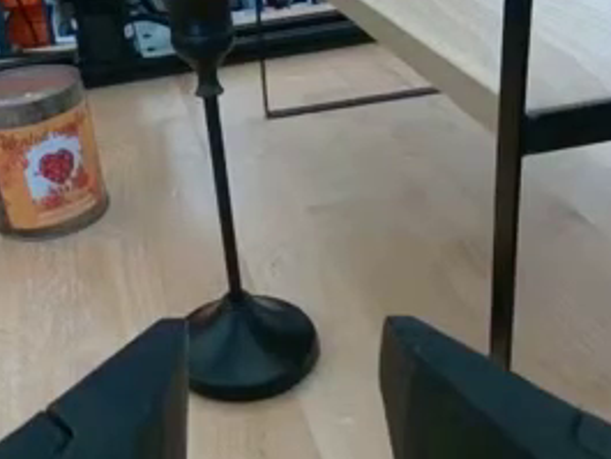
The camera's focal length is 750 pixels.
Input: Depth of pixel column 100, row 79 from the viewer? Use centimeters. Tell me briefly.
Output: 69.7 cm.
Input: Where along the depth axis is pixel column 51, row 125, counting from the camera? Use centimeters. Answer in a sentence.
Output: I'd say 41.6 cm.
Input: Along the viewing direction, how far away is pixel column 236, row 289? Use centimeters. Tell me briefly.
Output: Maybe 32.5 cm.
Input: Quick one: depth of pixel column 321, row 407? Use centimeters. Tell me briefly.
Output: Close to 31.0 cm.
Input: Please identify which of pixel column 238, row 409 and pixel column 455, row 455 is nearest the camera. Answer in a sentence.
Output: It's pixel column 455, row 455.
